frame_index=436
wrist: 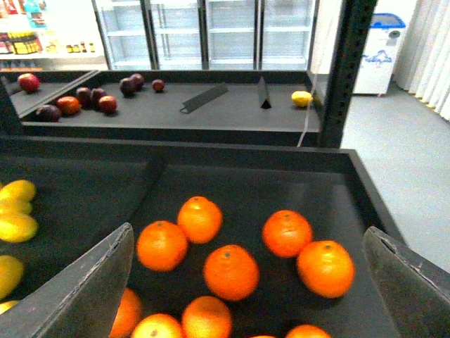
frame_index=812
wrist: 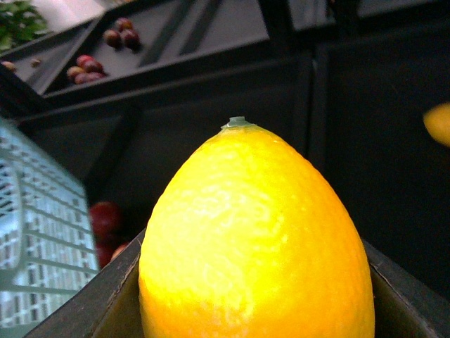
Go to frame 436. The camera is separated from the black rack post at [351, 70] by 69.4 centimeters.
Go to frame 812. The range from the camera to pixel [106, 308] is 6.2 centimeters.
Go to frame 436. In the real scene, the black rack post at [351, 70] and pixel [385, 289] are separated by 72.2 centimeters, point to point.
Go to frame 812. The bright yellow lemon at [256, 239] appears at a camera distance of 6.1 centimeters.
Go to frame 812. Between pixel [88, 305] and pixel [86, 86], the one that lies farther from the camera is pixel [86, 86].
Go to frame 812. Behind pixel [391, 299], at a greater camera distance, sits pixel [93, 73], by 113.4 centimeters.
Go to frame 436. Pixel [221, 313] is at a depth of 40.1 centimeters.
